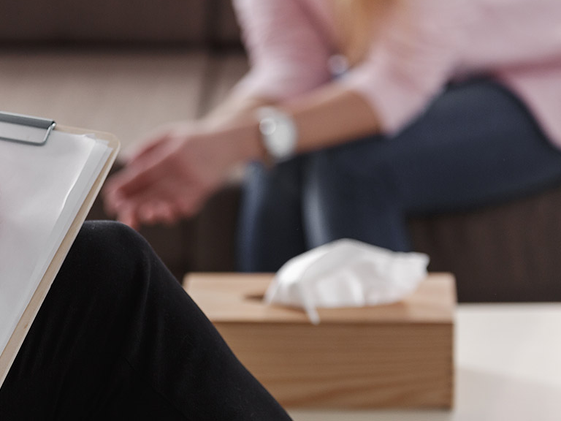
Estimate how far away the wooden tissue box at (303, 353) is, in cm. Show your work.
Edge pixels: (183, 286), (456, 286)
Physical size ≈ 21.1 cm
Size in the image = 456 − 183 = 273 px
Focal length ≈ 2410 px
Distance from the camera = focal length × physical size / size in the image = 2410 × 21.1 / 273 = 186.3 cm
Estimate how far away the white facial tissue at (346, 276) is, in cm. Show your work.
Edge pixels: (264, 300), (428, 257)
Physical size ≈ 13.3 cm
Size in the image = √((428 − 264)² + (300 − 257)²) = 170 px
Distance from the camera = focal length × physical size / size in the image = 2410 × 13.3 / 170 = 188.5 cm
